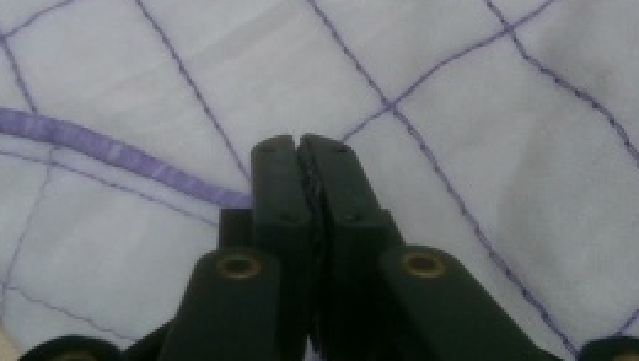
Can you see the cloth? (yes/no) yes
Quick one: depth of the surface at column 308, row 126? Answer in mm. 155 millimetres
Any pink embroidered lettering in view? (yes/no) no
